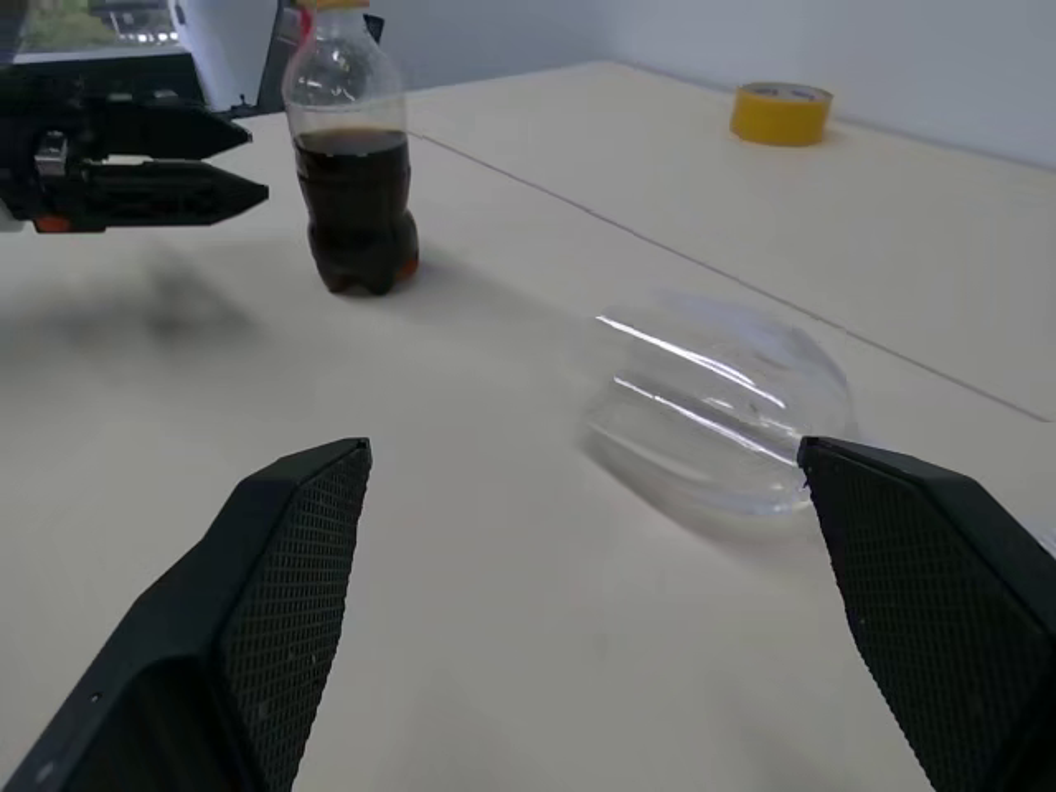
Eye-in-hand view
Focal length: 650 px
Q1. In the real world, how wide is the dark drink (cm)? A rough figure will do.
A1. roughly 5 centimeters

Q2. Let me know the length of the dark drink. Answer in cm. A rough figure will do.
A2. close to 8 centimeters

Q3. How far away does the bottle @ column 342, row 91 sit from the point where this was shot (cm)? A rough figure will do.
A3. 30 centimeters from the camera.

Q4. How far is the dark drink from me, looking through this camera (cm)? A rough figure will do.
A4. Somewhere near 31 centimeters.

